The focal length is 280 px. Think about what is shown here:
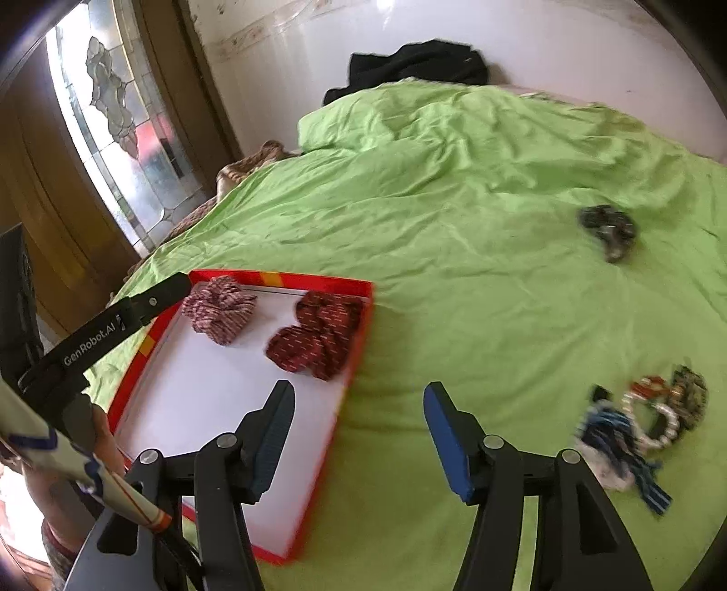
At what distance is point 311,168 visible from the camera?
1.596 ft

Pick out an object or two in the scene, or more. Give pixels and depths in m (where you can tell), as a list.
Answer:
- dark grey scrunchie (607, 229)
- green sheet (477, 204): 0.386 m
- glass door (113, 136)
- dark red scrunchie (317, 339): 0.246 m
- pink-and-white scrunchie (218, 309): 0.280 m
- red-rimmed box (363, 313): 0.257 m

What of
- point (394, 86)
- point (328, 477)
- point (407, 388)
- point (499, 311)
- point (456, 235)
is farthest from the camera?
point (394, 86)

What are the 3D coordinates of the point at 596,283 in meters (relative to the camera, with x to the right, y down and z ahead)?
(0.291, -0.036, 0.248)

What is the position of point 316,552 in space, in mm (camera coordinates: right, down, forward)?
(-32, 177, 149)

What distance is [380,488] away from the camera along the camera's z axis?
17.9cm

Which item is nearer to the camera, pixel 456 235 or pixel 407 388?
pixel 407 388

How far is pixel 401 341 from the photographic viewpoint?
0.861 feet

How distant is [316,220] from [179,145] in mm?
820

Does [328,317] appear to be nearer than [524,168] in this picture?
Yes

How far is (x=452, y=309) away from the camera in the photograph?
0.273 metres

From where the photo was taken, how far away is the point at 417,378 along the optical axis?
0.234 metres

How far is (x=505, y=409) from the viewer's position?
198 millimetres

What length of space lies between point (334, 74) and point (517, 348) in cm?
92.5

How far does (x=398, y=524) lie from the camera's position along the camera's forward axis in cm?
15.7

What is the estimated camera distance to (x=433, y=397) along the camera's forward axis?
0.340 feet

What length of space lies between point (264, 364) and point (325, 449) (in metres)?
0.115

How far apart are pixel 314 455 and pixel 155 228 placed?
1006mm
